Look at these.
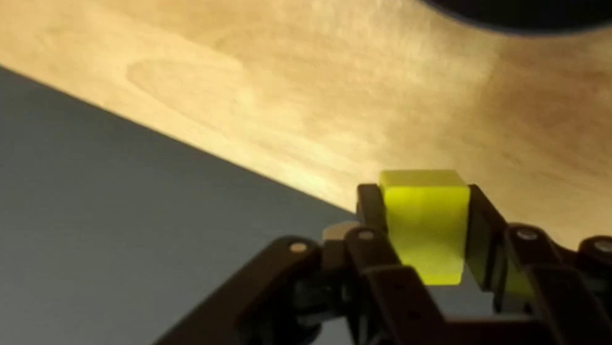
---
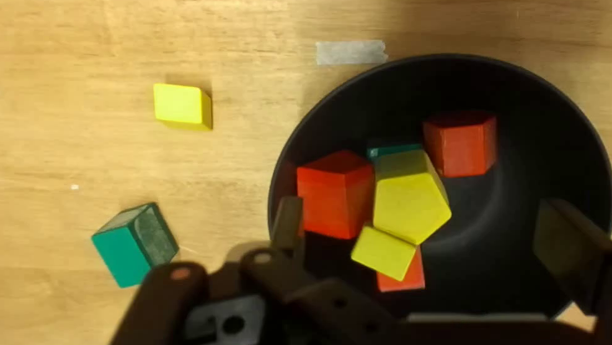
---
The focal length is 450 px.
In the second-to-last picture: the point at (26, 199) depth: 417 mm
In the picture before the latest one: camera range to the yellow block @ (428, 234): 152 mm
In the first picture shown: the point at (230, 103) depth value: 311 mm
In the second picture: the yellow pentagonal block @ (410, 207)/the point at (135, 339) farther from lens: The yellow pentagonal block @ (410, 207)
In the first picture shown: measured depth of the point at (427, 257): 154 mm
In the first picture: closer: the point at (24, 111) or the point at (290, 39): The point at (290, 39)
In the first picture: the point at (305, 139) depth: 302 mm
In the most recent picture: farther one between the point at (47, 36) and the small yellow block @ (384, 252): The point at (47, 36)
